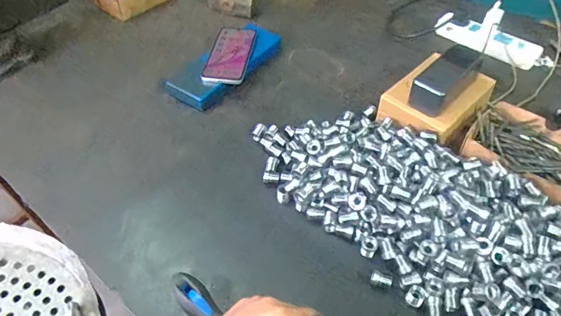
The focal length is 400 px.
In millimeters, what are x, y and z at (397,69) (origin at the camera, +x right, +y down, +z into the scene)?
(234, -177, 806)

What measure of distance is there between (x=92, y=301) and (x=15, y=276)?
12.9cm

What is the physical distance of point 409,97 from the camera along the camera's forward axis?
641mm

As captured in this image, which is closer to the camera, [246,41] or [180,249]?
[180,249]

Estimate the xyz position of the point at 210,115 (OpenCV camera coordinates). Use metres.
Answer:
(-0.121, -0.074, 0.702)

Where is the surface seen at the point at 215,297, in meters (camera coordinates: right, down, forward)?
(-0.077, 0.166, 0.479)

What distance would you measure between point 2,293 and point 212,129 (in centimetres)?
37.6

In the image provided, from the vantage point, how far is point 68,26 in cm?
93.6

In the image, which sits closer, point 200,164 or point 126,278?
point 126,278

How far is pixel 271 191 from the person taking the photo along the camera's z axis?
1.927 feet

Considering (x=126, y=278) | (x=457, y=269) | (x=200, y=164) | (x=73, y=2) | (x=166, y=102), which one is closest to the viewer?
(x=457, y=269)

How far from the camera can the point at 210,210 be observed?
58.7 centimetres

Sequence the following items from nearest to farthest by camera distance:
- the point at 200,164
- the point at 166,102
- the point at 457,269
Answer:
the point at 457,269 < the point at 200,164 < the point at 166,102

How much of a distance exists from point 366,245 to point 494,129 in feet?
0.950

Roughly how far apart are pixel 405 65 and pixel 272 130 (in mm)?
335

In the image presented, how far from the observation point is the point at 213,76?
73.9cm

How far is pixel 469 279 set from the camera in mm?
478

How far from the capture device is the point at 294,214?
22.24 inches

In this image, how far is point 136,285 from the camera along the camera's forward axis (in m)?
0.507

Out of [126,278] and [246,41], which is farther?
[246,41]

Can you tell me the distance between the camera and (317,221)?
1.811ft

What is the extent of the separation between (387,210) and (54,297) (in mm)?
457

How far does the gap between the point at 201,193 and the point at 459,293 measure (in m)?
0.371
